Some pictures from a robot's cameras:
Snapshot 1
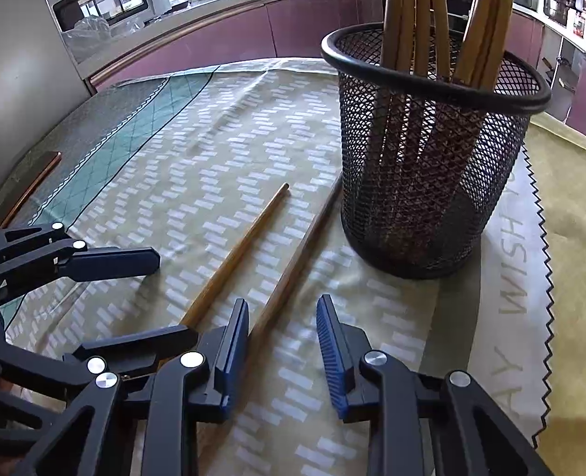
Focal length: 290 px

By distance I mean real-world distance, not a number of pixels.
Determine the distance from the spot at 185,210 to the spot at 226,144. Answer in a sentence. A straight line from the spot at 185,210 to the spot at 226,144 would be 0.071 m long.
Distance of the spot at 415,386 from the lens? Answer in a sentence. From the lens, the spot at 415,386 is about 0.069 m away.
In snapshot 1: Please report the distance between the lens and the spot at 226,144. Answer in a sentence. The distance between the lens and the spot at 226,144 is 0.219 m.
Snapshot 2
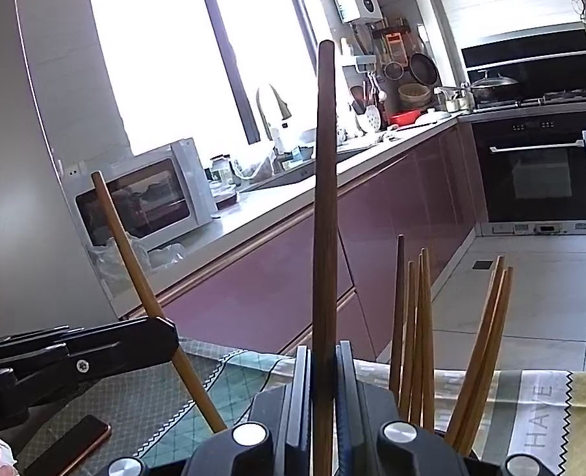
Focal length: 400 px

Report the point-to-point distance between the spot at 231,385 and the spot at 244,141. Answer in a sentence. The distance separating the spot at 231,385 and the spot at 244,141 is roughly 1.571 m.
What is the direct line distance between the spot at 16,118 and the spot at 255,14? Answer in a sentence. The estimated distance from the spot at 255,14 to the spot at 16,118 is 1.817 m.
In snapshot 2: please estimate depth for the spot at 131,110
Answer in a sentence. The spot at 131,110 has a depth from the camera of 1.432 m.
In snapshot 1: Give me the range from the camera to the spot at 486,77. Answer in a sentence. Seen from the camera, the spot at 486,77 lies at a depth of 0.084 m.
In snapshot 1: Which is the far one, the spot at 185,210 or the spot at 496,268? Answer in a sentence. Comparing the spot at 185,210 with the spot at 496,268, the object at greater depth is the spot at 185,210.
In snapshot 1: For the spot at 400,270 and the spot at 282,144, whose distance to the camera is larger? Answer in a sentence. Of the pair the spot at 400,270 and the spot at 282,144, the one farther out is the spot at 282,144.
